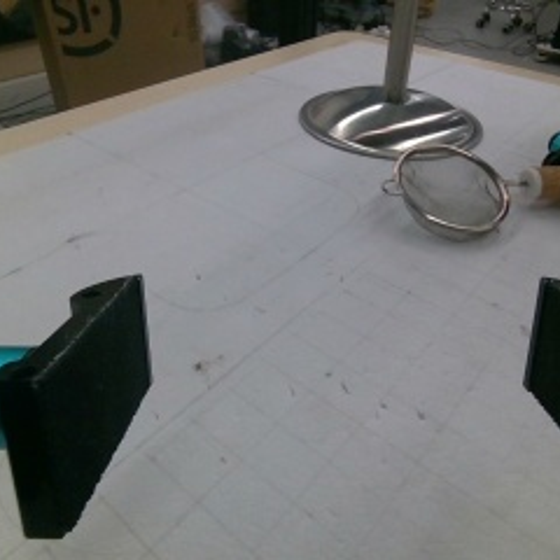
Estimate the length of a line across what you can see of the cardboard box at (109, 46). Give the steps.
True size ≈ 52.8 cm
Endpoints: (42, 55), (199, 36)
Apparent size = √((199 - 42)² + (55 - 36)²) = 158 px
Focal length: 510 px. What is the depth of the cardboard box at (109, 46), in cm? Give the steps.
Distance from the camera = focal length × true size / apparent size = 510 × 52.8 / 158 = 170.4 cm
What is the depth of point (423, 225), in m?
0.29
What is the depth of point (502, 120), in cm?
43.1
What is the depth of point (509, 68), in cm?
57.2
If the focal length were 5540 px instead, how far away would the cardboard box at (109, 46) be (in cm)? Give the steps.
Distance from the camera = focal length × true size / apparent size = 5540 × 52.8 / 158 = 1851.3 cm
